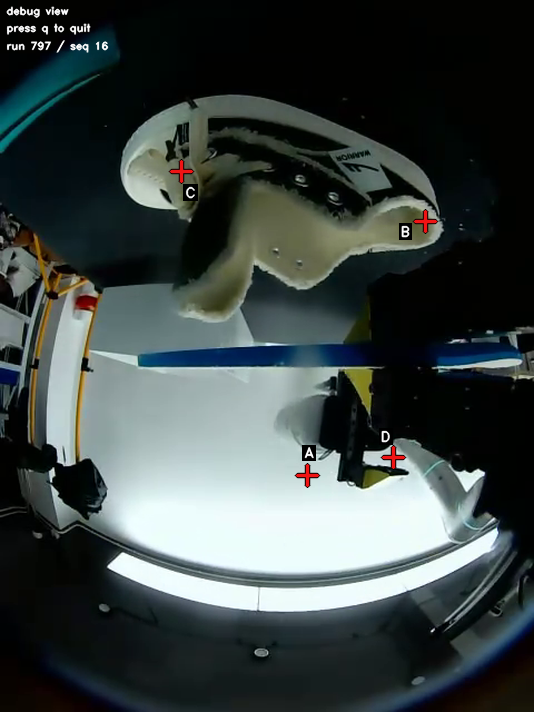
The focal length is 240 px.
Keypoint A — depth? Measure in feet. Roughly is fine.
5 feet

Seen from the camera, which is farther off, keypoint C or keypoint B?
Keypoint B

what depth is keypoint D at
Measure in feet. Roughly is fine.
4 feet

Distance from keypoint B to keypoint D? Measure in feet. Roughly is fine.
6 feet

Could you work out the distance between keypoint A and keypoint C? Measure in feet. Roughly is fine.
6 feet

